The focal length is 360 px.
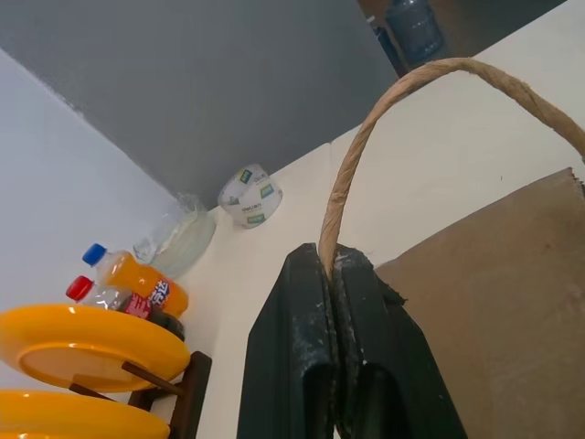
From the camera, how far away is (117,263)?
0.487m

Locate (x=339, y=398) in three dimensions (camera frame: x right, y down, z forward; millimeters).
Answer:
(8, 31, 63)

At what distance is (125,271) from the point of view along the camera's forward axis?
489 mm

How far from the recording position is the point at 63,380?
387 mm

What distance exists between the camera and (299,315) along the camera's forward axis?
65 millimetres

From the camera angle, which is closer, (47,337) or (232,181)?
(47,337)

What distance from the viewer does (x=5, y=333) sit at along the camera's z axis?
1.057ft

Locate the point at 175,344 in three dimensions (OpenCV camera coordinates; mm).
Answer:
(-121, 127, 368)

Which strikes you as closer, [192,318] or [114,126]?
[192,318]

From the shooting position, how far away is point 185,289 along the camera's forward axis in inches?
23.13

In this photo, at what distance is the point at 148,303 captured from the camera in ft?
1.552

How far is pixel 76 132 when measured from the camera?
69.4cm

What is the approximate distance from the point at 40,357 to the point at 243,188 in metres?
0.335

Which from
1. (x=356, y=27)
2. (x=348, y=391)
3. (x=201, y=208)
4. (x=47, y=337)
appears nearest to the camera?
(x=348, y=391)

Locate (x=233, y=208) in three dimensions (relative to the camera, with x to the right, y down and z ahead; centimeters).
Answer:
(-9.3, -1.8, 56.6)

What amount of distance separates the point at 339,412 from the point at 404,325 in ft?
0.064

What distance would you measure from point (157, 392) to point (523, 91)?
488 millimetres

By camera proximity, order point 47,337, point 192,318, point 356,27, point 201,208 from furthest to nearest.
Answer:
1. point 356,27
2. point 201,208
3. point 192,318
4. point 47,337

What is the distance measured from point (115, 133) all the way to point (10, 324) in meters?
0.519

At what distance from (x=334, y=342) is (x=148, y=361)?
1.140ft

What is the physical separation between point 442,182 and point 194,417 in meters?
0.362

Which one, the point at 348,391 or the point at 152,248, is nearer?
the point at 348,391

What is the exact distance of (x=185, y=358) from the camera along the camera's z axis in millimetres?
392
